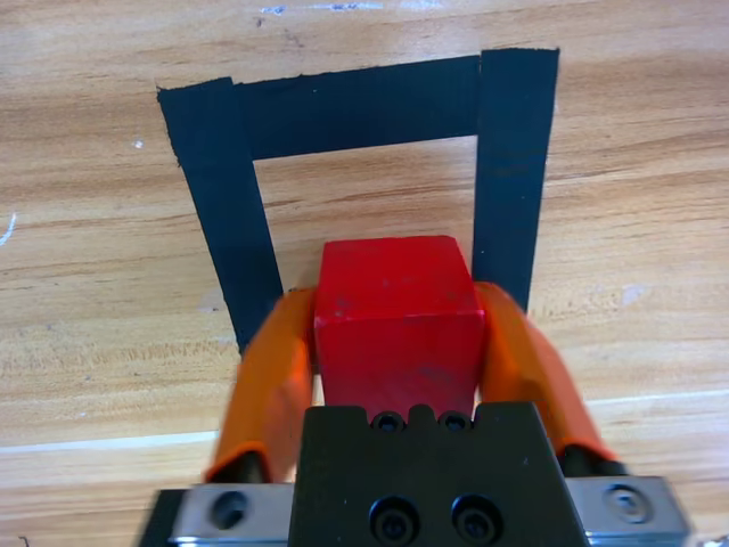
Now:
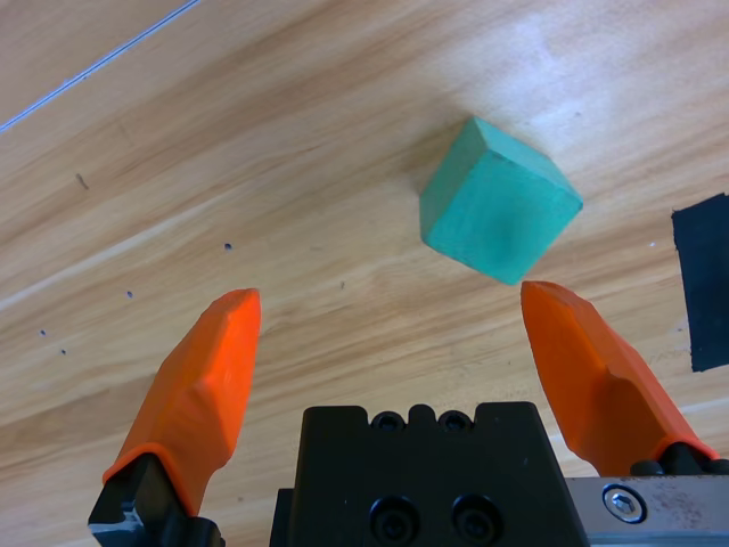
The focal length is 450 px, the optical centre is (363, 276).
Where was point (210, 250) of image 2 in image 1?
out of view
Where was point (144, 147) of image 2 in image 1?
out of view
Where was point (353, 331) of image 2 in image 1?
out of view
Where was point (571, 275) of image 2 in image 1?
[15, 166]
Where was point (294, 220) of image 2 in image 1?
out of view
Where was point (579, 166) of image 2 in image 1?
out of view
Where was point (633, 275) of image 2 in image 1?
[121, 195]
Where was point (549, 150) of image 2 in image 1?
out of view
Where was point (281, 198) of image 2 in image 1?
out of view
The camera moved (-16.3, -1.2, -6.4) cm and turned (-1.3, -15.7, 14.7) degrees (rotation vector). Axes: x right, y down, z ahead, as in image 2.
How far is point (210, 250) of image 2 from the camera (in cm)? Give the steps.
In image 1: out of view, so can't triangulate
Estimated depth ≈ 21.7 cm
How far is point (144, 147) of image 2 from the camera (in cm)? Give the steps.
In image 1: out of view, so can't triangulate
Estimated depth ≈ 19.1 cm
